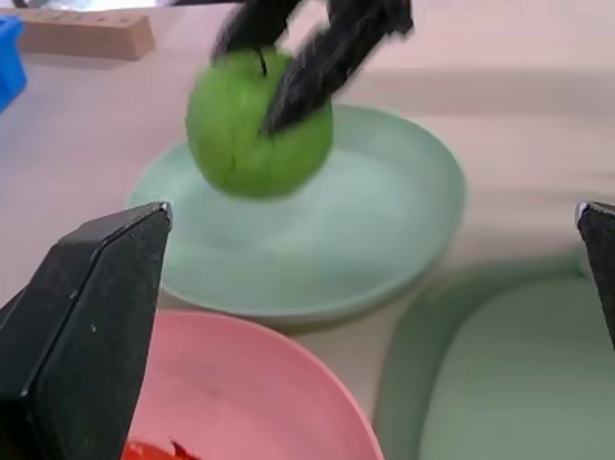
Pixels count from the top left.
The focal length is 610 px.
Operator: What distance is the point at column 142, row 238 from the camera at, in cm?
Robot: 8.8
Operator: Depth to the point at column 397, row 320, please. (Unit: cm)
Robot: 28.5
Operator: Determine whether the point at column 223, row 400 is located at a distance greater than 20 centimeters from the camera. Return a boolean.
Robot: true
